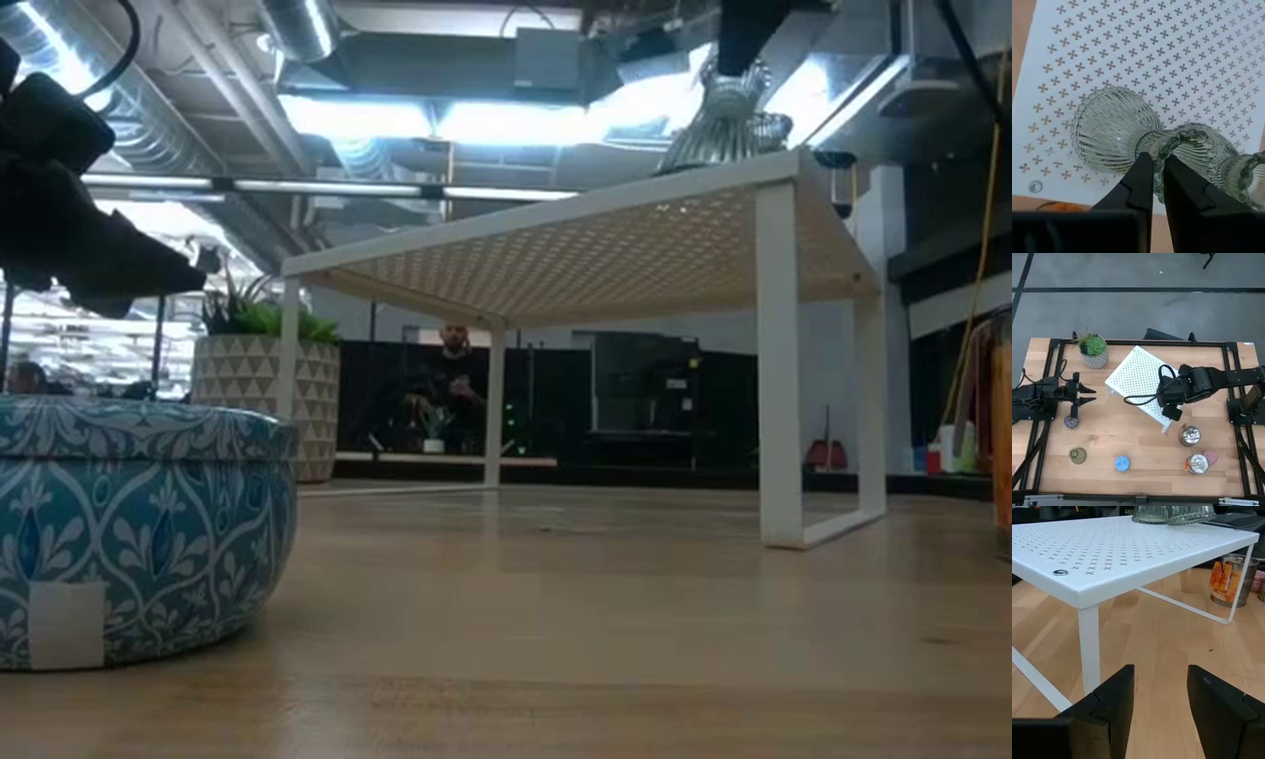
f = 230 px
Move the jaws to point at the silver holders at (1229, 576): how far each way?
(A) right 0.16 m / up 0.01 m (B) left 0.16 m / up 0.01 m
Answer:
A
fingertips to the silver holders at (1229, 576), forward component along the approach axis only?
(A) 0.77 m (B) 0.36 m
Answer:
B
